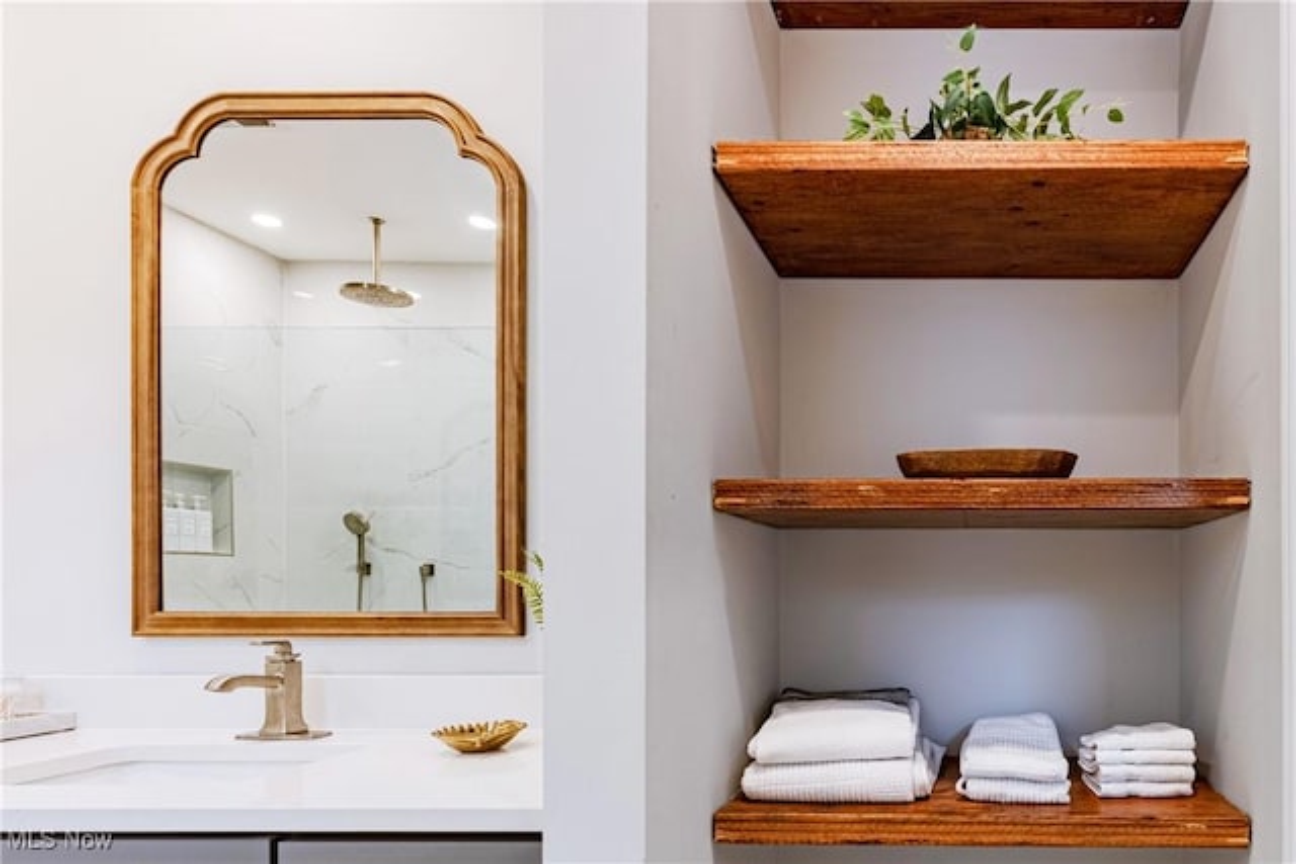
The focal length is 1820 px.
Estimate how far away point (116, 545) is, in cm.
347.9
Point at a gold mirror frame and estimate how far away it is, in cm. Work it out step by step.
Pixel: (152, 357)
Opposite edges: (322, 632), (327, 94)
Apparent span = √((327 − 322)² + (632 − 94)²) = 538 px
Real span ≈ 101.7 cm
Depth = focal length × real span ÷ apparent span = 1820 × 101.7 ÷ 538 = 344.0 cm
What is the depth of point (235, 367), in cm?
347.3
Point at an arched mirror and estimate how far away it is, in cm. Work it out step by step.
Pixel: (327, 369)
Opposite edges: (327, 94), (327, 632)
Apparent span = 632 − 94 = 538 px
Real span ≈ 102.2 cm
Depth = focal length × real span ÷ apparent span = 1820 × 102.2 ÷ 538 = 345.7 cm
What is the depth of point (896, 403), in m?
2.87
